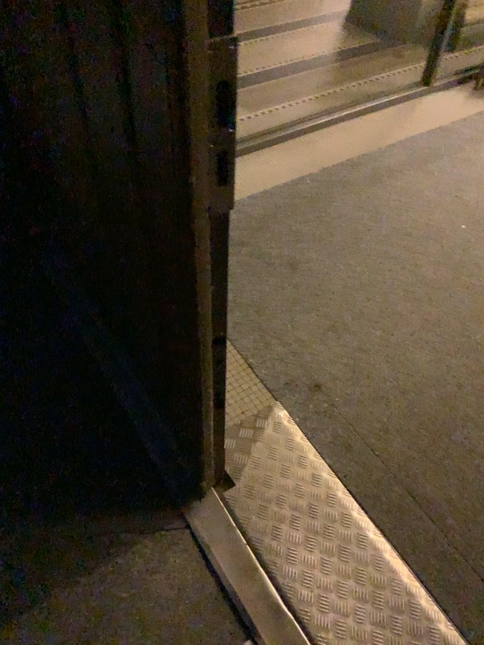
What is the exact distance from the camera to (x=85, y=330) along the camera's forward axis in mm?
1698

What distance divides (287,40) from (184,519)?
302cm

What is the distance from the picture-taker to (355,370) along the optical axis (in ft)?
5.57

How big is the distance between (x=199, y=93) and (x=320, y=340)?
130 cm

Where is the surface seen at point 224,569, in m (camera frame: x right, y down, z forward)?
(-0.04, 0.58, 1.23)

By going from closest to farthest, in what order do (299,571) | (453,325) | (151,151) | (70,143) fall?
(151,151), (70,143), (299,571), (453,325)

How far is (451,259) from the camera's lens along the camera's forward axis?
2062 mm

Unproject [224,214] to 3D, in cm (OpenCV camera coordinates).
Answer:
(-2, -14, 74)

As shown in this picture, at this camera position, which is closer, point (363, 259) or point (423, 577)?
point (423, 577)

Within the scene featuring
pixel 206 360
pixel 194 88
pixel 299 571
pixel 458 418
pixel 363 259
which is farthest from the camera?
pixel 363 259

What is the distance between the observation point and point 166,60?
54 cm

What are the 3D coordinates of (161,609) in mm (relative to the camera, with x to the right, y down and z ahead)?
(-177, 655, 1188)

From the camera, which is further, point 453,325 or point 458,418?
point 453,325

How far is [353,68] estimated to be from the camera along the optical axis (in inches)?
125

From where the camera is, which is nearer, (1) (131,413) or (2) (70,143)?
(2) (70,143)

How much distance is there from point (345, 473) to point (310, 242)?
0.96m

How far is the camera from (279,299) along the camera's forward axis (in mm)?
1893

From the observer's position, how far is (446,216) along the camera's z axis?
2234mm

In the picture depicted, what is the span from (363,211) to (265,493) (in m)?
1.32

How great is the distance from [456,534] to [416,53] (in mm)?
2997

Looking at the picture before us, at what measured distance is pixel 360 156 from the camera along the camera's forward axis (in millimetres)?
2520

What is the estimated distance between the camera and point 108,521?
131cm

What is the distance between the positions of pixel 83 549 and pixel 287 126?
2.17 meters
